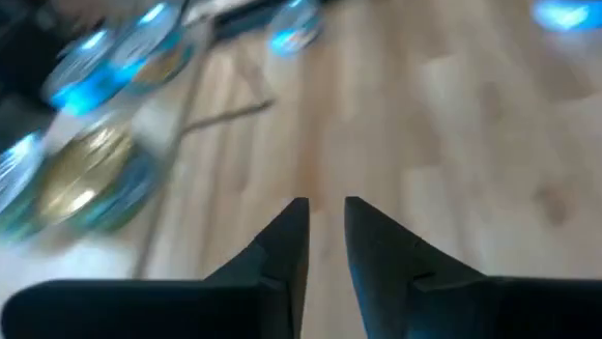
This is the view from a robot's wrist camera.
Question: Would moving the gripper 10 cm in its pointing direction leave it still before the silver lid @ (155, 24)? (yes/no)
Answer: Yes

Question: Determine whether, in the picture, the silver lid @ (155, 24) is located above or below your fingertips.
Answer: Above

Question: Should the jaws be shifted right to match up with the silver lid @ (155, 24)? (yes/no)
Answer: No

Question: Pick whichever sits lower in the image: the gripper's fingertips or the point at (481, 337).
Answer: The point at (481, 337)

